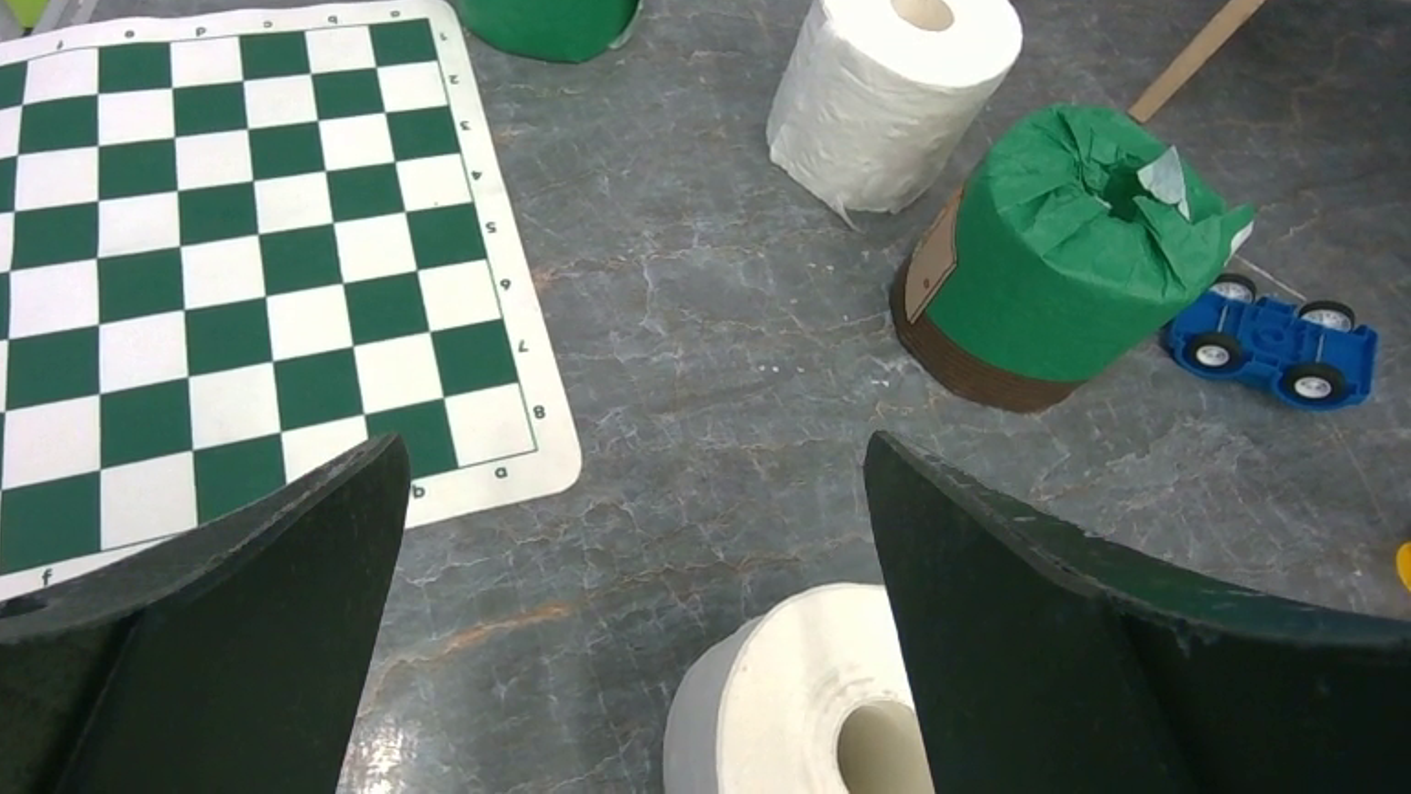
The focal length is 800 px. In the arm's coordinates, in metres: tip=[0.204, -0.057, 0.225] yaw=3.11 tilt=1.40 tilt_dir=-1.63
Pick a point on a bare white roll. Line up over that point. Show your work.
Bare white roll: pixel (911, 28)
Where the gripper would land: (561, 651)
Gap right in the picture ~ 0.157 m
Gap up in the picture ~ 0.290 m
Picture right, in the arm's axes = (cos(yaw), sin(yaw)) = (cos(3.11), sin(3.11)) = (-1.000, 0.032)
Picture up, in the arm's axes = (-sin(yaw), cos(yaw)) = (-0.032, -1.000)
Move = gap right * picture right + gap up * picture up = 0.157 * (-1.000, 0.032) + 0.290 * (-0.032, -1.000) = (-0.166, -0.285) m
New position = tip + move = (0.204, -0.057) + (-0.166, -0.285) = (0.038, -0.342) m
Length of the move = sqrt((-0.166)**2 + (-0.285)**2) = 0.330 m
Lined up to begin with (within 0.02 m)? 0.330 >= 0.02, so no
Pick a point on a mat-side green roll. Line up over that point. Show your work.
Mat-side green roll: pixel (1083, 257)
Where the gripper would land: (561, 651)
Gap right in the picture ~ 0.205 m
Gap up in the picture ~ 0.144 m
Picture right, in the arm's axes = (cos(yaw), sin(yaw)) = (cos(3.11), sin(3.11)) = (-1.000, 0.032)
Picture up, in the arm's axes = (-sin(yaw), cos(yaw)) = (-0.032, -1.000)
Move = gap right * picture right + gap up * picture up = 0.205 * (-1.000, 0.032) + 0.144 * (-0.032, -1.000) = (-0.210, -0.137) m
New position = tip + move = (0.204, -0.057) + (-0.210, -0.137) = (-0.006, -0.194) m
Length of the move = sqrt((-0.210)**2 + (-0.137)**2) = 0.251 m
Lined up to begin with (within 0.02 m)? 0.251 >= 0.02, so no
